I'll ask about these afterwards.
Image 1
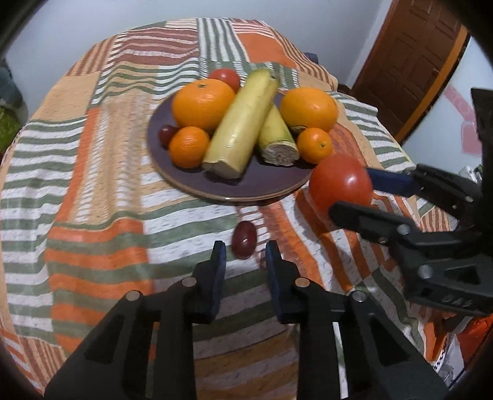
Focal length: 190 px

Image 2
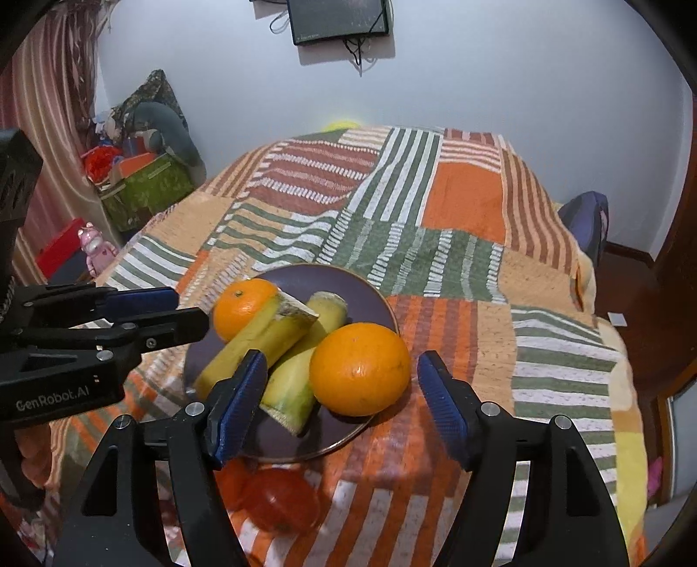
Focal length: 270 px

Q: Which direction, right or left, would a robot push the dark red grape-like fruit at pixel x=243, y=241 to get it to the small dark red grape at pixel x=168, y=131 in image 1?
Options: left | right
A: left
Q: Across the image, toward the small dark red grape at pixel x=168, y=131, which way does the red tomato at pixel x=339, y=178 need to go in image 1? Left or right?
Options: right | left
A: left
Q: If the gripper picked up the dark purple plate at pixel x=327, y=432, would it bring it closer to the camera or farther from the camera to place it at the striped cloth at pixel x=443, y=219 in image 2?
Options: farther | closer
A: farther
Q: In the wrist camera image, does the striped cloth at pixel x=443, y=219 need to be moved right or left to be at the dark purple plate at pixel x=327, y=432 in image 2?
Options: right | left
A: left
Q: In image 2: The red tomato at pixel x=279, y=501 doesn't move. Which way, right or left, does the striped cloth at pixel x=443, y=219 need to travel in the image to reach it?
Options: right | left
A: left
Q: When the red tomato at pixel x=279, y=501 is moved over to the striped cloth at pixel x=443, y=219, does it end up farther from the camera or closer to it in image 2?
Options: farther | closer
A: farther
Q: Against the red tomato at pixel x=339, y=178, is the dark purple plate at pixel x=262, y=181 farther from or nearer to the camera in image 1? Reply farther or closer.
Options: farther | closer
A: farther
